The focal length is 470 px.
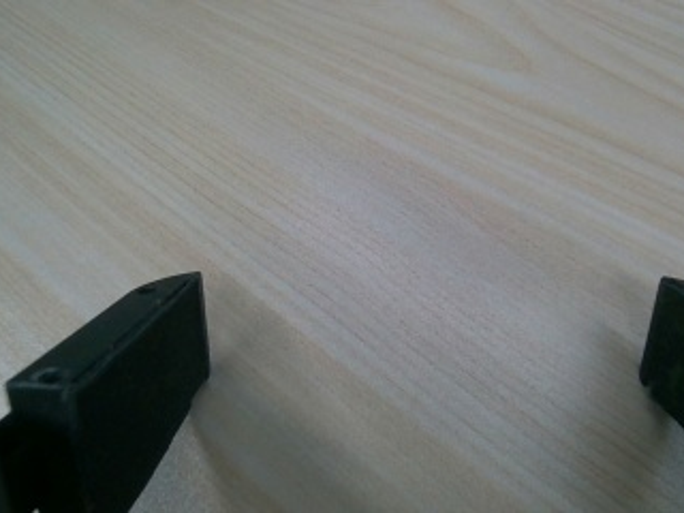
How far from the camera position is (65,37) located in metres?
0.154

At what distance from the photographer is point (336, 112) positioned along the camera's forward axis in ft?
0.434

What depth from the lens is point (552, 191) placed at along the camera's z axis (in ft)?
0.378

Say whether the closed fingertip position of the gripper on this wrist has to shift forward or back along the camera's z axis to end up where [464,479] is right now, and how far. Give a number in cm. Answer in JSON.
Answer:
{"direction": "back", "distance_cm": 2.5}

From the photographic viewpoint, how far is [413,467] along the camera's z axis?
89 mm

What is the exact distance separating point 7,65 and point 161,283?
0.396ft

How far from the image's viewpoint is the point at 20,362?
0.105 meters

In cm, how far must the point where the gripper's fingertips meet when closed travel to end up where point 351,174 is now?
3.3

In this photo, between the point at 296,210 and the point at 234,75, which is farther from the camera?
the point at 234,75

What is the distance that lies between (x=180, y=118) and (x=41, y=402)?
101mm

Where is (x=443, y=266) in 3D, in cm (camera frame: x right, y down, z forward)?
(2.4, 0.2, 10.8)

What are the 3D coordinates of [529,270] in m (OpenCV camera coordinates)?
(0.044, 0.003, 0.106)

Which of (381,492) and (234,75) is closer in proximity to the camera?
(381,492)

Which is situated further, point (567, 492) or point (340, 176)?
point (340, 176)

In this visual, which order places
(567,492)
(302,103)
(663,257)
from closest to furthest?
1. (567,492)
2. (663,257)
3. (302,103)

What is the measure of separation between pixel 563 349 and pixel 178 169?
0.105 m

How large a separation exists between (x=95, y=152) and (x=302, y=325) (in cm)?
7.8

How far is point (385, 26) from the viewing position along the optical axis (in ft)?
0.485

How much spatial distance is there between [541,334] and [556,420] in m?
0.018

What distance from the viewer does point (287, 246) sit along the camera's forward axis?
0.113m

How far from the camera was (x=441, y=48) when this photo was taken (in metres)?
0.142

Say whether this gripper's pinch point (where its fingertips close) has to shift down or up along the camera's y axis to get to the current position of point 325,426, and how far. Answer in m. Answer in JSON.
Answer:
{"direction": "down", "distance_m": 0.028}

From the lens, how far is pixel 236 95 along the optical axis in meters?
0.138

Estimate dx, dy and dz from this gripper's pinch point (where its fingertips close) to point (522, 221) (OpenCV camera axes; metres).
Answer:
(0.027, -0.015, 0.000)

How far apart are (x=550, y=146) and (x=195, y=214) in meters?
0.095

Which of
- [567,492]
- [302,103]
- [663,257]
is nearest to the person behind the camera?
[567,492]

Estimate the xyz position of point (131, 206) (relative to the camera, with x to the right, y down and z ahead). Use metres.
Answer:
(-0.053, -0.013, 0.122)
